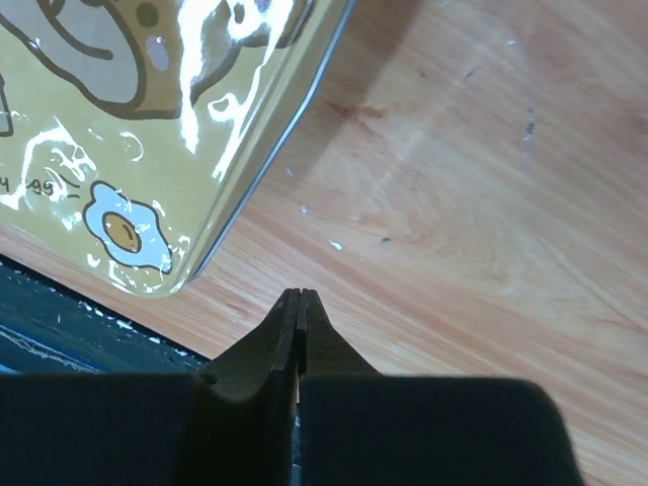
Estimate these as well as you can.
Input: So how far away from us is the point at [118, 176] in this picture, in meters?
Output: 0.125 meters
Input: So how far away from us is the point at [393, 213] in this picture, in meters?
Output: 0.213 meters
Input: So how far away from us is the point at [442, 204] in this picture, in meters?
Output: 0.206 meters
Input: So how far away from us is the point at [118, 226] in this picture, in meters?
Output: 0.136 meters
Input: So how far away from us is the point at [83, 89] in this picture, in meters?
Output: 0.114 meters
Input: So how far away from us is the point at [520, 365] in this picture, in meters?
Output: 0.260 meters
